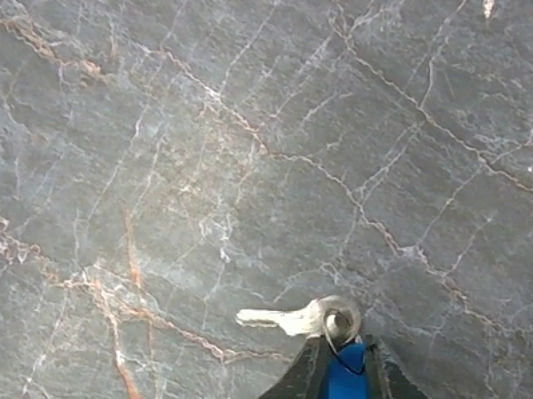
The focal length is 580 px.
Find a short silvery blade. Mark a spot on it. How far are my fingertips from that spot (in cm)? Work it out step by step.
Where the fingertips would meet: pixel (346, 348), depth ≈ 15.0 cm
Short silvery blade: pixel (287, 318), depth ≈ 15.7 cm
Forward = object depth - fingertip depth = 15.7 - 15.0 = 0.7 cm
Right of the fingertips ≈ -1.6 cm
Down from the fingertips ≈ -0.7 cm
Distance = sqrt(forward^2 + right^2 + down^2) = sqrt(0.7^2 + (-1.6)^2 + (-0.7)^2) = 1.9 cm
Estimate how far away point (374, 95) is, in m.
0.155
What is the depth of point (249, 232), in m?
0.157
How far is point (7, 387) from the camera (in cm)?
16.0
